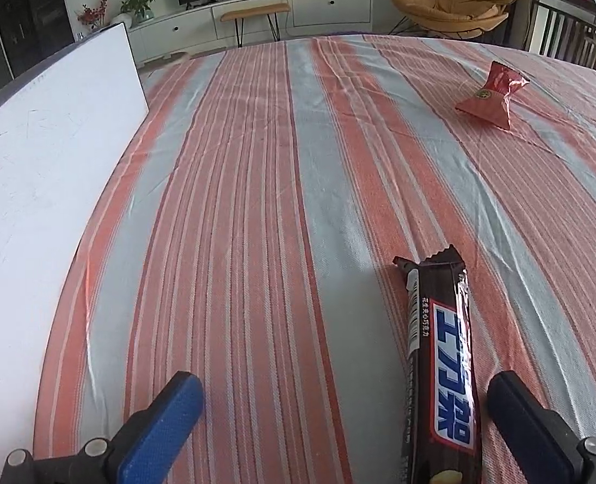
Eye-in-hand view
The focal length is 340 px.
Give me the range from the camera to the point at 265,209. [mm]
170

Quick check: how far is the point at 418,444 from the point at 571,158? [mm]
239

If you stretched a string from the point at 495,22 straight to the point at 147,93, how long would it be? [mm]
1854

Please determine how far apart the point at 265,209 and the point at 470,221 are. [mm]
103

